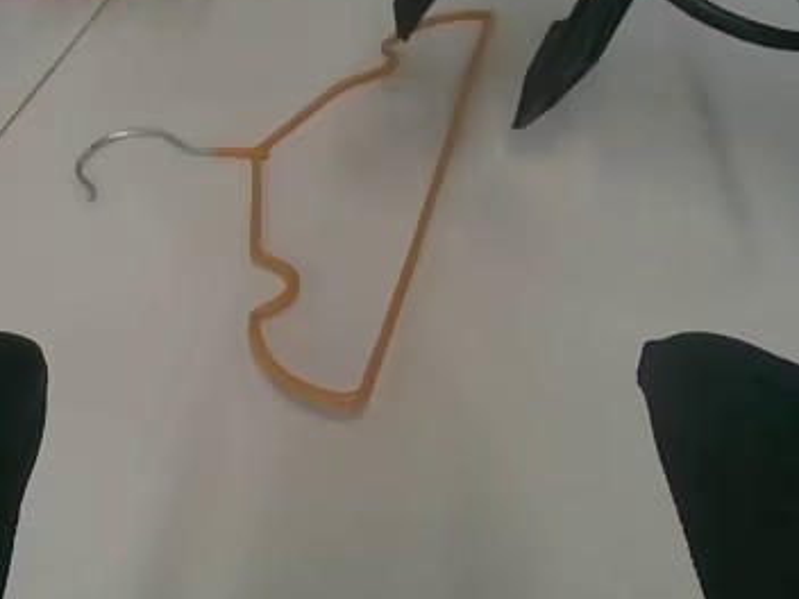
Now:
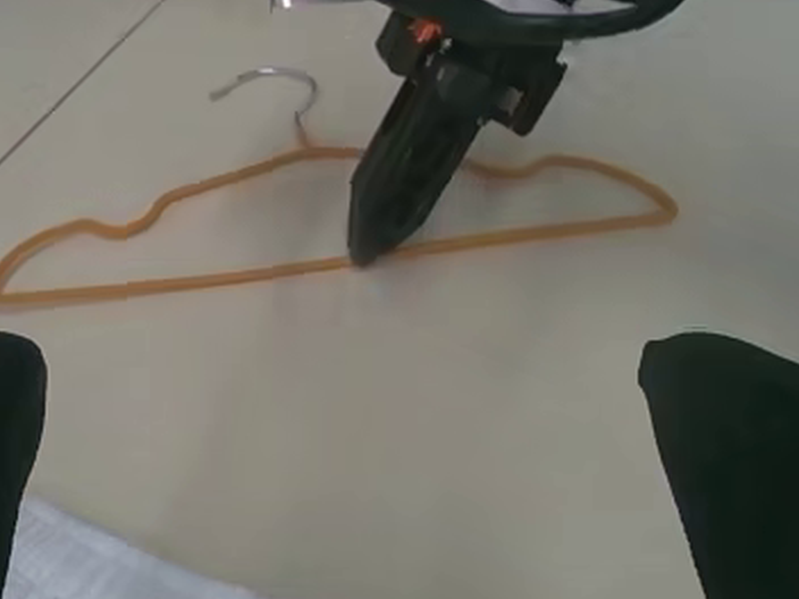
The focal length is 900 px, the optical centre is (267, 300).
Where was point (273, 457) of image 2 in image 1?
[250, 545]
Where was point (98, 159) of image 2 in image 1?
[30, 215]
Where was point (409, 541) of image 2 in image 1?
out of view
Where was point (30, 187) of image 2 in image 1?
out of view
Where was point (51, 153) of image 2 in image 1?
out of view
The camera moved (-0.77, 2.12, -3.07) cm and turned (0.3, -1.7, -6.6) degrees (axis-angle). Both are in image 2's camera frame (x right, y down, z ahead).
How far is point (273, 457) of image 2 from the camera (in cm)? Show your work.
Same point in image 1: (250, 545)
Lens distortion: small
Without the rotation = (250, 545) rotated by (-0.3, 1.7, 6.6) degrees = (248, 548)
Shift in y = 548 - 457 = 91 px
Pixels from centre = 548 - 300 = 248 px
Depth = (focal length * move down - pixels from centre * move ahead) / shift = (900 * 2.12 - 248 * (-3.07)) / 91 = (1908 - (-761.36)) / 91 = 2669.36 / 91 = 29.3 cm
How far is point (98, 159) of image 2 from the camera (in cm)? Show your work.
Same point in image 1: (30, 215)
Lens distortion: small
Without the rotation = (30, 215) rotated by (-0.3, 1.7, 6.6) degrees = (69, 195)
Shift in y = 195 - 159 = 36 px
Pixels from centre = 195 - 300 = -105 px
Depth = (focal length * move down - pixels from centre * move ahead) / shift = (900 * 2.12 - (-105) * (-3.07)) / 36 = (1908 - 322.35) / 36 = 1585.65 / 36 = 44.0 cm
